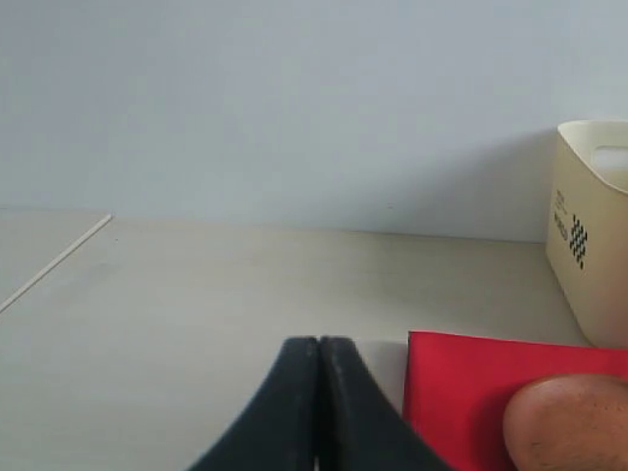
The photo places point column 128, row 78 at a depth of 0.680 metres.
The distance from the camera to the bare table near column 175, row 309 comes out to 0.563 metres.
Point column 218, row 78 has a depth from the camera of 0.666 metres.
